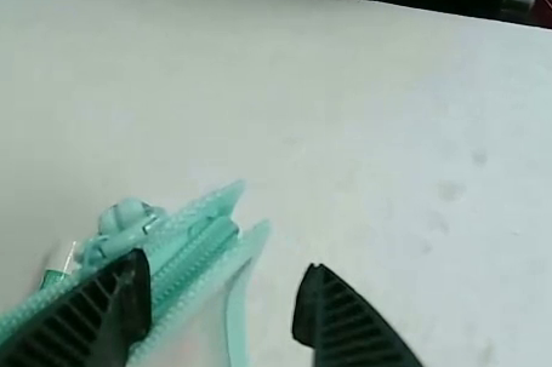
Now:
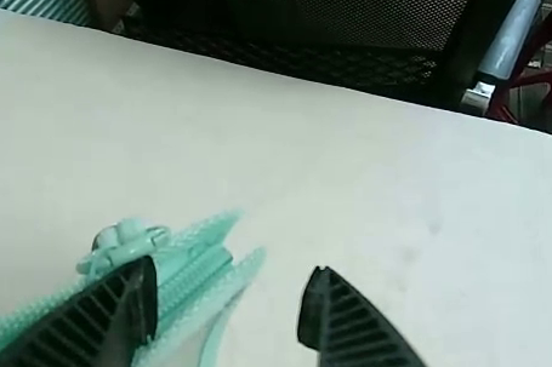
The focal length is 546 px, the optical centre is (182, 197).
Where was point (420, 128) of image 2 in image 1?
[456, 50]
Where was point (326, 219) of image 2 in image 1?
[349, 159]
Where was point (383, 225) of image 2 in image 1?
[411, 163]
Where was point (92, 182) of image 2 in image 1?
[102, 128]
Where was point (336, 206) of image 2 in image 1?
[360, 144]
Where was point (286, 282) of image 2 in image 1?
[306, 228]
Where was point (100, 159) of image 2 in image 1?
[108, 102]
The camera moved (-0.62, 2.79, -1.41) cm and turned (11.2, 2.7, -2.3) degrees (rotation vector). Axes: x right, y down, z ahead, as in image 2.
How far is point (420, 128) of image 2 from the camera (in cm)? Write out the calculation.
Match in image 1: (456, 50)
Lens distortion: small
With the camera's turn undone = (456, 50) rotated by (-11.2, -2.7, 2.3) degrees = (420, 172)
Shift in y = 172 − 128 = 44 px
Pixels from centre = 172 − 197 = -25 px
Depth = (focal length × move down − pixels from centre × move ahead) / shift = (546 × 2.79 − (-25) × (-1.41)) / 44 = (1523.34 − 35.25) / 44 = 1488.09 / 44 = 33.8 cm
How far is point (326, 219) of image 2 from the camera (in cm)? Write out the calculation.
Match in image 1: (349, 159)
Lens distortion: small
With the camera's turn undone = (349, 159) rotated by (-11.2, -2.7, 2.3) degrees = (321, 272)
Shift in y = 272 − 219 = 53 px
Pixels from centre = 272 − 197 = 75 px
Depth = (focal length × move down − pixels from centre × move ahead) / shift = (546 × 2.79 − 75 × (-1.41)) / 53 = (1523.34 − (-105.75)) / 53 = 1629.09 / 53 = 30.7 cm
